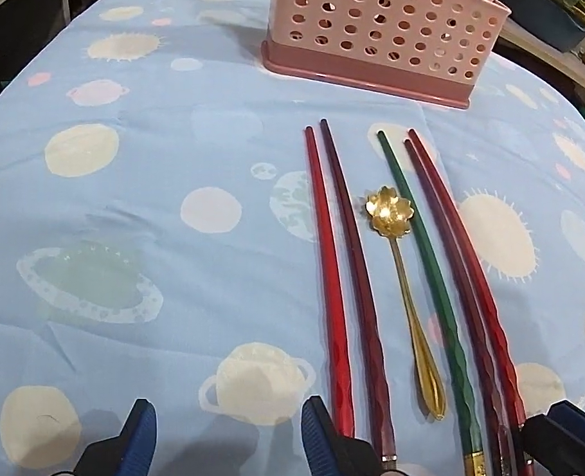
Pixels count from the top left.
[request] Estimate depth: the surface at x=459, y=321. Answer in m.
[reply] 0.183m
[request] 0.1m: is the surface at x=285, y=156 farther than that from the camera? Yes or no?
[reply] yes
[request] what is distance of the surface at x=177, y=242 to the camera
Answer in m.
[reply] 0.176m
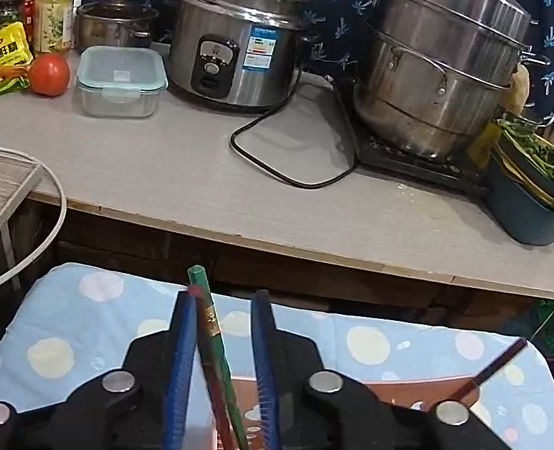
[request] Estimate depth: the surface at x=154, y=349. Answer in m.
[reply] 0.093m
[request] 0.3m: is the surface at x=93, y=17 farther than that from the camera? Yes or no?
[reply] yes
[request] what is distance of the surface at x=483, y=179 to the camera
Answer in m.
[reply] 0.720m
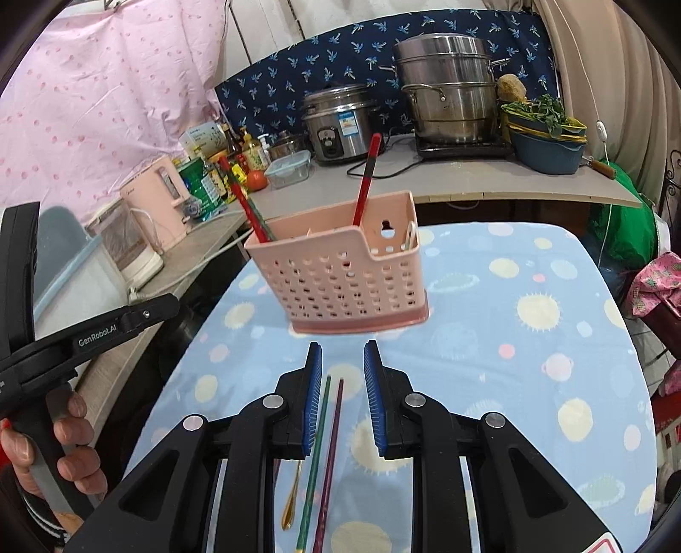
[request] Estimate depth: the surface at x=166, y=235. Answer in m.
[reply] 0.610m
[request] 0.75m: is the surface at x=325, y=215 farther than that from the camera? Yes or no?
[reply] no
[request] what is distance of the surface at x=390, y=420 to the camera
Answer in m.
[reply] 0.072m
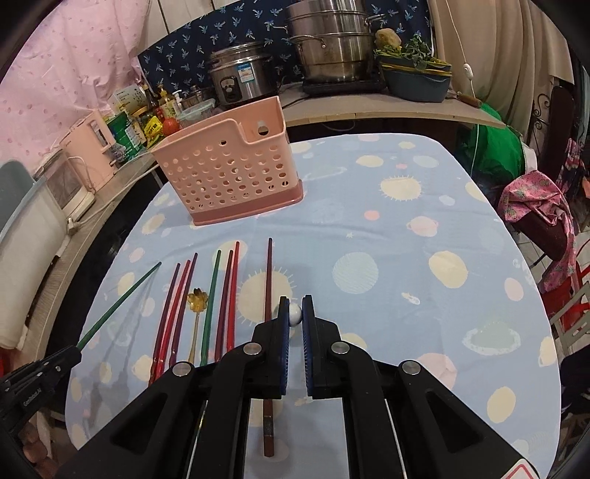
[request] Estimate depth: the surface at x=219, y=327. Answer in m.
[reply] 0.217m
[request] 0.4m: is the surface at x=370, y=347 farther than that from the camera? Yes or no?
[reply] no
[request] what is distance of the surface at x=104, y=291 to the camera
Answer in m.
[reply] 0.302m
